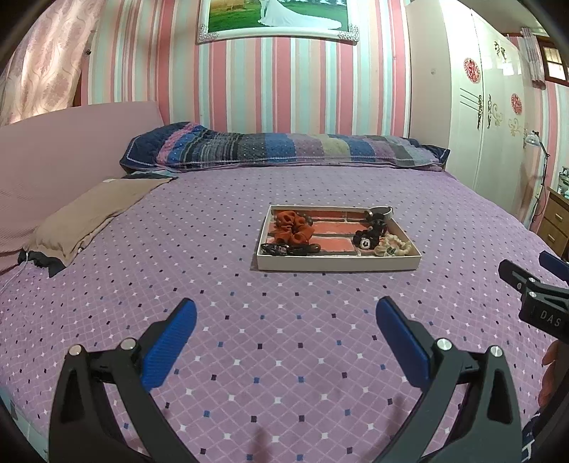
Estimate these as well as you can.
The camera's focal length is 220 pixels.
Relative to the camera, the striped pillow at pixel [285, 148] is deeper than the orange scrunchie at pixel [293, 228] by 66 cm.
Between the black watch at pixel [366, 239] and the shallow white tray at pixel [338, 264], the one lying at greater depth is the black watch.
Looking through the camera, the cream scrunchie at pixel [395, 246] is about 45 cm away.
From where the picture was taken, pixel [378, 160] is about 120 cm away.
